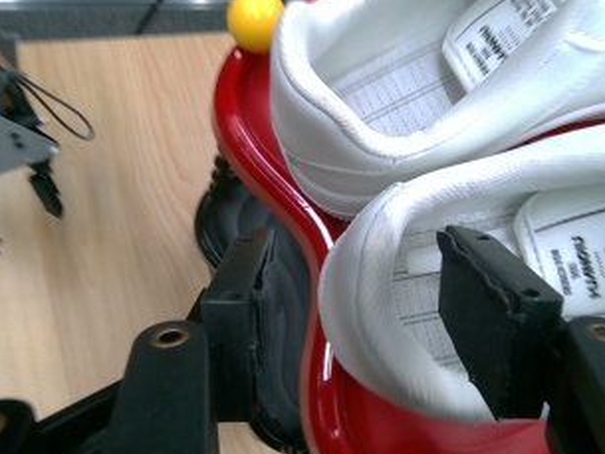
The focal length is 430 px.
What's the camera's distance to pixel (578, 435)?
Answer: 63 mm.
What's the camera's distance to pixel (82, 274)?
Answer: 481 mm.
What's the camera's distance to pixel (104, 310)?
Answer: 474 mm.
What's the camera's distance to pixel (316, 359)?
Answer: 200 mm.
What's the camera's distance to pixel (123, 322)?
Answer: 476 mm.
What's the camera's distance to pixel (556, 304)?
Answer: 67 mm.
